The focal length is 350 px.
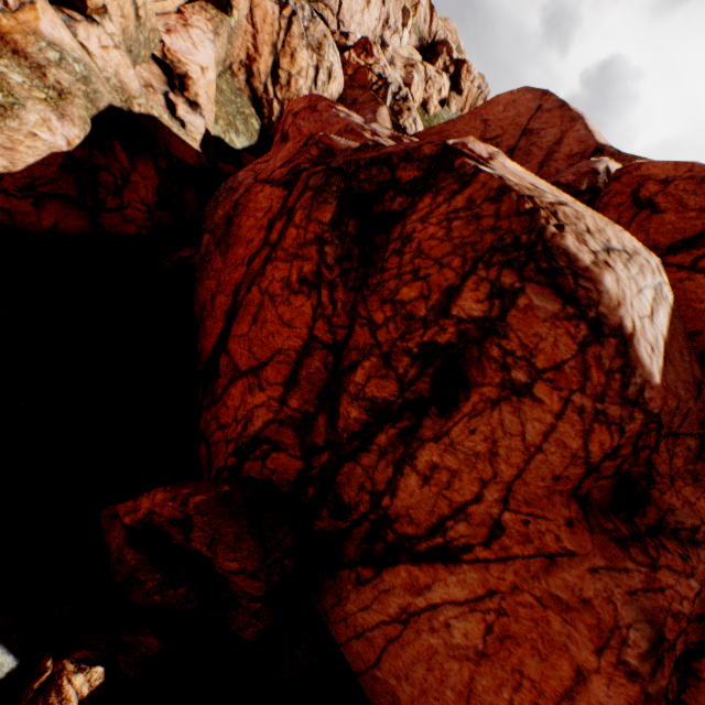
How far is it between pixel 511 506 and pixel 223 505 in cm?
695

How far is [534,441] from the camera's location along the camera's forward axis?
26.4 ft

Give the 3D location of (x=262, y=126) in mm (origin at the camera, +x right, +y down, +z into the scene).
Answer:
(-6694, -16877, 26281)

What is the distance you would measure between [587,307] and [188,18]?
28.3 m

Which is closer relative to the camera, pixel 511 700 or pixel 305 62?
pixel 511 700

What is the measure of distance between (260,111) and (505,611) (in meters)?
31.6

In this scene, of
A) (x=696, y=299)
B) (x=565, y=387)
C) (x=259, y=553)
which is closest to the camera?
(x=565, y=387)

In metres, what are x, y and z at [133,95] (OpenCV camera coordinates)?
(-9.53, -11.21, 15.37)

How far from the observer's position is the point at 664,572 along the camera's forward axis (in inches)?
323

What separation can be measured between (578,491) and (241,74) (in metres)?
31.3

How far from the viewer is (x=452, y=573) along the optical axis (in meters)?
9.03

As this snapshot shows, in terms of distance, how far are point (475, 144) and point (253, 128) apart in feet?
67.7

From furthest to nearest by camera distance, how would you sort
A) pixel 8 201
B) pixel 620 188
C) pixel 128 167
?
pixel 620 188 > pixel 128 167 > pixel 8 201

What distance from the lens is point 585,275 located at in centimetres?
771

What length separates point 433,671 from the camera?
893cm

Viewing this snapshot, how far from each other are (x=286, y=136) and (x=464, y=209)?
10076 millimetres

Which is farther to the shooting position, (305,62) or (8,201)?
(305,62)

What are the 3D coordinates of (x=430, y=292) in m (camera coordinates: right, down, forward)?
(1.80, -1.39, 8.15)

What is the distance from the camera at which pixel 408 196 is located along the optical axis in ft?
32.8

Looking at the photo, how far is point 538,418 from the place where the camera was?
7.88 m

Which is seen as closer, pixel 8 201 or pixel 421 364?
pixel 421 364

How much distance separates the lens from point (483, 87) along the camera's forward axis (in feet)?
193

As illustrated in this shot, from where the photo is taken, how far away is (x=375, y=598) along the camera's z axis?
9.68 m
